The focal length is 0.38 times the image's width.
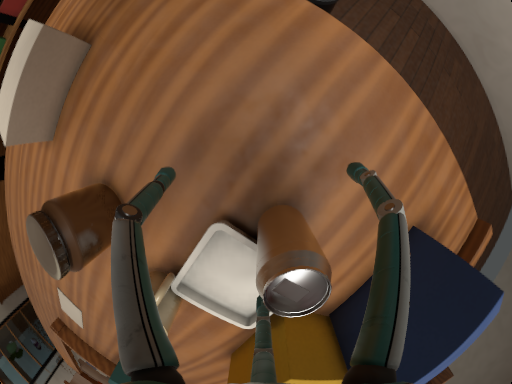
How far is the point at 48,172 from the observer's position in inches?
9.26

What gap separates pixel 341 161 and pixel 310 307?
0.173 meters

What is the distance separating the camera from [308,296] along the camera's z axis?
4.83 inches

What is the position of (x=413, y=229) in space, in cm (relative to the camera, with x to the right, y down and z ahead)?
(25.9, 6.2, 23.7)

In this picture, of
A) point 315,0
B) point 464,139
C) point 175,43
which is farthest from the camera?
point 464,139

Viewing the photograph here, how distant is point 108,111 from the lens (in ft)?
0.689

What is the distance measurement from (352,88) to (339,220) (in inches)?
6.95

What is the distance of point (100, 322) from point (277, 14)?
0.817 meters

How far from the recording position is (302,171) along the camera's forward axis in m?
0.228

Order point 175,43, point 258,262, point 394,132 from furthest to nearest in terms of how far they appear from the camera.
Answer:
1. point 394,132
2. point 175,43
3. point 258,262

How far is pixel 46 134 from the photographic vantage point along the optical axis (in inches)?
7.62

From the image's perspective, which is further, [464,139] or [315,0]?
[464,139]

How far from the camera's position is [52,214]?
5.03 inches

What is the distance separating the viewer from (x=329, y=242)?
0.823ft

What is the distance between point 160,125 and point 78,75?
0.230 meters

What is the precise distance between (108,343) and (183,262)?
0.612m

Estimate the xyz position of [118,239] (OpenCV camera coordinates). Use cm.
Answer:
(-5.5, 1.9, 6.2)

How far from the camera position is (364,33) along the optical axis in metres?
0.897

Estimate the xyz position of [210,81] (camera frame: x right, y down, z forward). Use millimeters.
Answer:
(-55, -134, 203)

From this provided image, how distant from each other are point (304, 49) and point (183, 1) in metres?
0.197

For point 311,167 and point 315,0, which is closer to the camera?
point 311,167

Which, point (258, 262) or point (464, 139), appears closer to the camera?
point (258, 262)

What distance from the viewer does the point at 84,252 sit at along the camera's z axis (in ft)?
0.506
